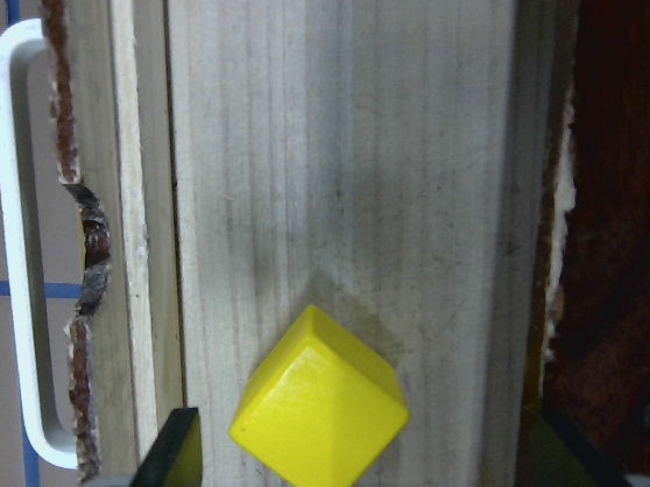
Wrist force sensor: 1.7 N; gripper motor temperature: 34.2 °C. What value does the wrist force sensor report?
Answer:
The wrist force sensor reports 1.7 N.
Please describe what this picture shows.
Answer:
The picture shows a bright yellow block resting on a pale, wood-grained surface, with rough-edged wooden strips and part of a white frame-like object on the left and a dark reddish-brown area on the right.
Which one is farther, camera-wise: the block at [319, 422] or the point at [283, 142]?
Answer:
The point at [283, 142].
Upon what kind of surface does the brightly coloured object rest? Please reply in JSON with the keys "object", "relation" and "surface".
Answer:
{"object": "yellow block", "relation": "on", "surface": "pale wood-grained surface"}
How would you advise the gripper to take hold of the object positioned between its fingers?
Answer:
Grasp gently by opposite faces.
What's the depth to pixel [167, 19]?
Answer:
Roughly 21.8 centimeters.
